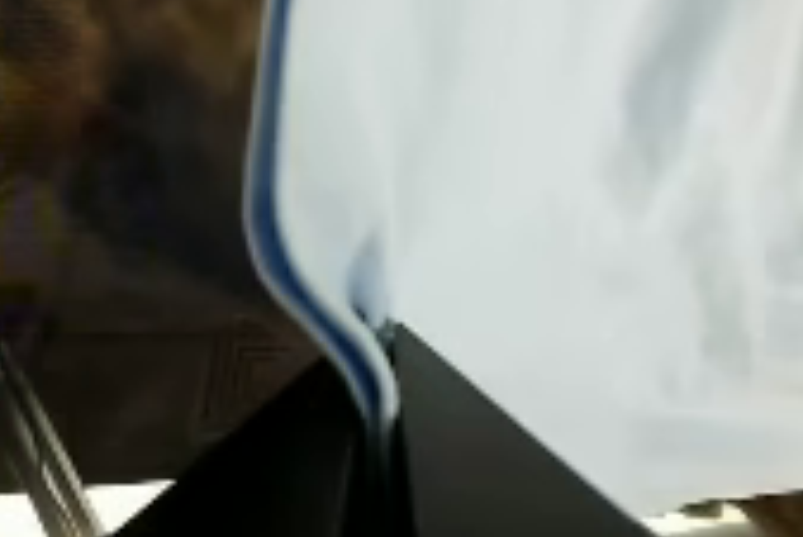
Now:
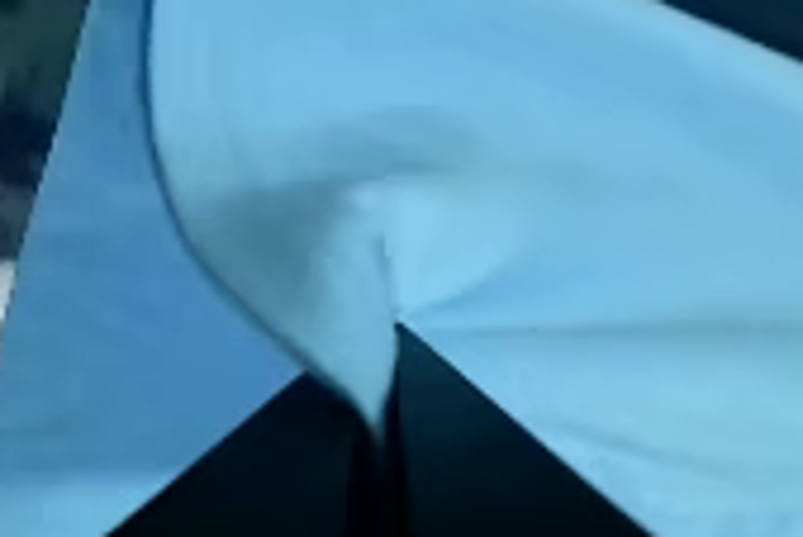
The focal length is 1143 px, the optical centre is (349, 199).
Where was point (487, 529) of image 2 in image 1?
on the gripper
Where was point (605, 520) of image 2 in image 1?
on the gripper
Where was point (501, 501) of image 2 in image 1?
on the gripper
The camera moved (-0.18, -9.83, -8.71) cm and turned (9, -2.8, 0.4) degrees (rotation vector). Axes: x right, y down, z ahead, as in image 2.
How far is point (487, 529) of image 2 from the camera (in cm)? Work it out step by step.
Same point in image 1: it moves with the camera, so can't triangulate
Depth ≈ 10.7 cm
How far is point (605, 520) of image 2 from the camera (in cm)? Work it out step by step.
Same point in image 1: it moves with the camera, so can't triangulate
Depth ≈ 10.8 cm
